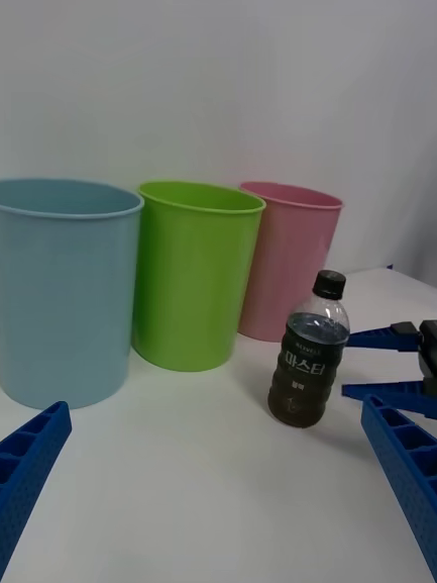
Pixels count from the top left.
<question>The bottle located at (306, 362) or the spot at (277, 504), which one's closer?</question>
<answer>spot at (277, 504)</answer>
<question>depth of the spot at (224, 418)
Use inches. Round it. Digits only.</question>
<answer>17</answer>
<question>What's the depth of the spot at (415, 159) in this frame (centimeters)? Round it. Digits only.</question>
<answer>94</answer>
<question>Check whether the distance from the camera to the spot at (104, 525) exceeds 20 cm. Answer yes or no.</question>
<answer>Yes.</answer>
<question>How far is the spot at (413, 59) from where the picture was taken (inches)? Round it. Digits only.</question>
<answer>31</answer>
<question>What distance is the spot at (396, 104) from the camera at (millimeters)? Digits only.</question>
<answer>815</answer>
